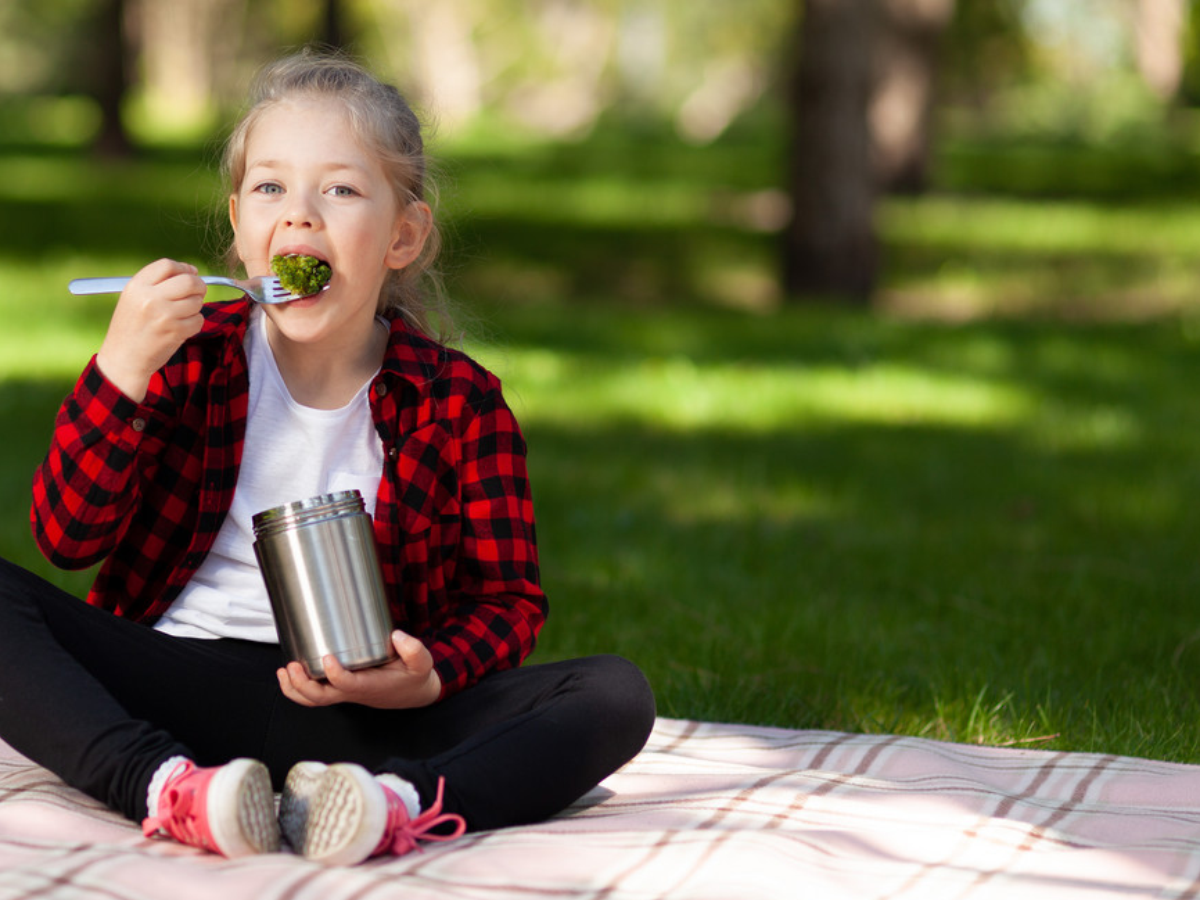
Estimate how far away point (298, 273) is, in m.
2.455
